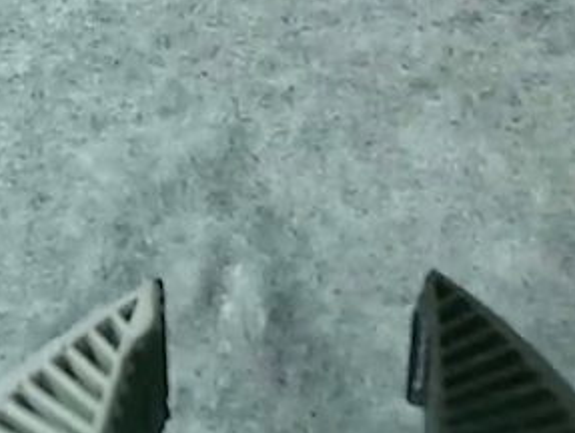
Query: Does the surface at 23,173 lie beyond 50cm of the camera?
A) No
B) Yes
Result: A)
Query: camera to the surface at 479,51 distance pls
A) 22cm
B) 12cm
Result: A)
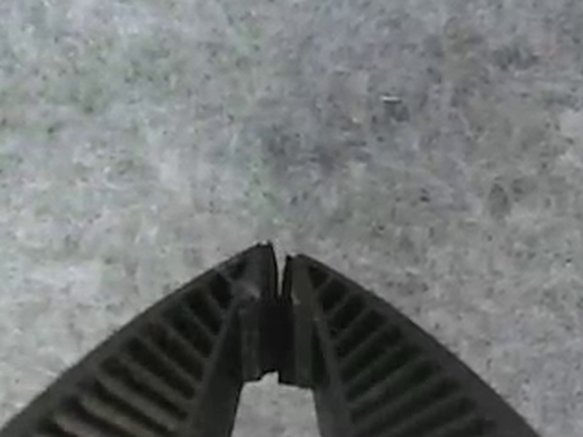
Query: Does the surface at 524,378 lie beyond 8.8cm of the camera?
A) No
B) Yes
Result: B)
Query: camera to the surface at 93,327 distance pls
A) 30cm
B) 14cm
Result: B)
